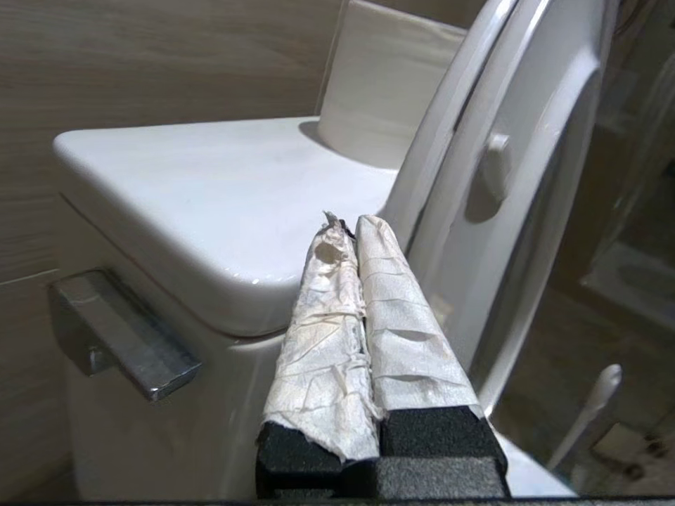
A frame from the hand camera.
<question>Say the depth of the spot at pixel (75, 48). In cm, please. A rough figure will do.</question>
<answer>Approximately 32 cm.</answer>
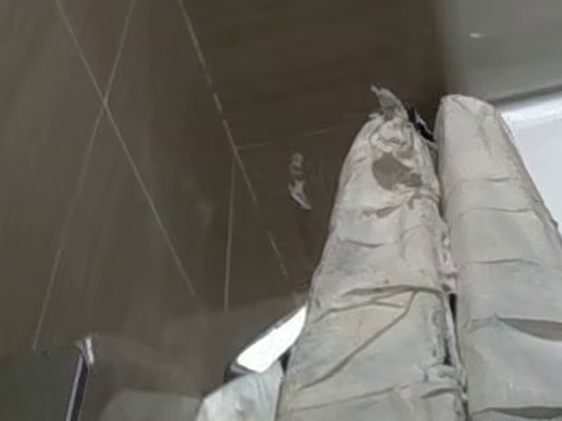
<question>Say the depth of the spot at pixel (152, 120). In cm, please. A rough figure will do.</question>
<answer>Approximately 82 cm.</answer>
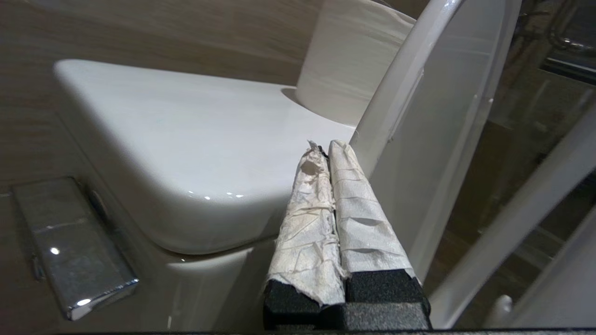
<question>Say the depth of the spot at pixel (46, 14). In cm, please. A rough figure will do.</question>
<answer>Approximately 25 cm.</answer>
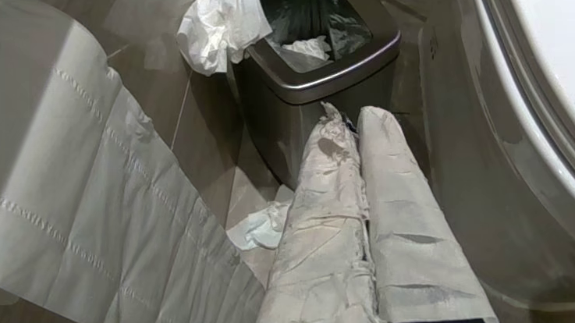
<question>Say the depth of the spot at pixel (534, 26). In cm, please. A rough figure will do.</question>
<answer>Approximately 38 cm.</answer>
